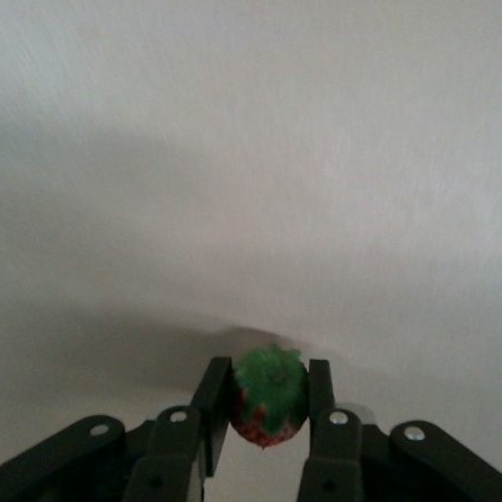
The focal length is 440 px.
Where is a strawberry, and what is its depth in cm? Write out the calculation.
Pixel: (269, 411)
Opposite edges: (269, 345), (269, 446)
Size in pixels = 446 − 345 = 101 px
True size ≈ 3.2 cm
Depth = focal length × true size / size in pixels = 440 × 3.2 / 101 = 13.9 cm
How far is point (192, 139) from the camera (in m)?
0.154
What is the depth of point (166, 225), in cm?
15.7
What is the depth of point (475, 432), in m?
0.185
